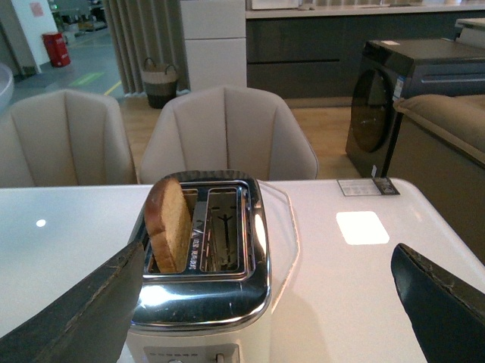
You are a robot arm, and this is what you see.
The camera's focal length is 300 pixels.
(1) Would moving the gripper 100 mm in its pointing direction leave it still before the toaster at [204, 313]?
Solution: no
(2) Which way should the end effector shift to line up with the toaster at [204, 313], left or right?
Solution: left
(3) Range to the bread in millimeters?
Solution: 317 mm
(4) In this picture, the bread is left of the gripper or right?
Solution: left
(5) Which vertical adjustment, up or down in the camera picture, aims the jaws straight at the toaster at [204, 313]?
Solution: down
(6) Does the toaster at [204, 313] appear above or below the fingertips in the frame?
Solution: below
